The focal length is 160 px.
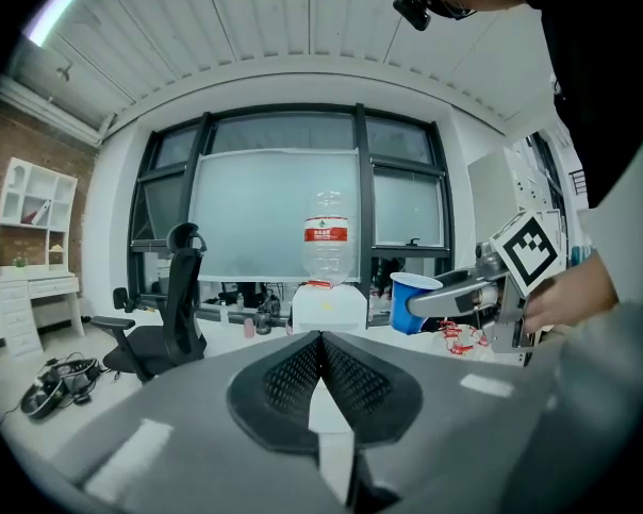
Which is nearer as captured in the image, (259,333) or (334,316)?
(334,316)

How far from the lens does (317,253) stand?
25.39 inches

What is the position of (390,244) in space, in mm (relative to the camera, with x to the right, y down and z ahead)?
(583, -109, 1308)

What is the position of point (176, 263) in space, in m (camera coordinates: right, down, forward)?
(-0.590, 0.026, 0.519)

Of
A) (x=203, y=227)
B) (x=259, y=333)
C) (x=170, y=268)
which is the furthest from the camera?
(x=203, y=227)

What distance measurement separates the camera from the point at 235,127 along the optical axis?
1.277m

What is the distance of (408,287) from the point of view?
0.188m

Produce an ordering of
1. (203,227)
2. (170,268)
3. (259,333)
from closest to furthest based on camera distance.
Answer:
(170,268) → (259,333) → (203,227)

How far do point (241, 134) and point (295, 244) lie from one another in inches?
50.21

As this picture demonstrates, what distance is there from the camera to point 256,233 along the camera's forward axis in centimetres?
127.4

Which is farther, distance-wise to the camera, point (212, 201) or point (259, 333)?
point (212, 201)

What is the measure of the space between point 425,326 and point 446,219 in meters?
1.001

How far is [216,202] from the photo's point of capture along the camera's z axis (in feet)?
4.091

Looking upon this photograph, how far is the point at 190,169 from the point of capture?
1129 mm

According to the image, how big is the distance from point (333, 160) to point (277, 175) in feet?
1.689

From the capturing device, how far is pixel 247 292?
1379 millimetres

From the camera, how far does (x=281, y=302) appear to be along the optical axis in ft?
4.559

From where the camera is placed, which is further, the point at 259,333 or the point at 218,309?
the point at 218,309

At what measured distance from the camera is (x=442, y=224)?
134.3 cm

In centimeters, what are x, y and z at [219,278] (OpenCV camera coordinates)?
(-88.5, 18.7, 125.5)

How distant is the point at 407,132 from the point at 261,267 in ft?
6.596

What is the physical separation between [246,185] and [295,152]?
20.72 inches

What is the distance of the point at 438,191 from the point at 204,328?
2454 millimetres
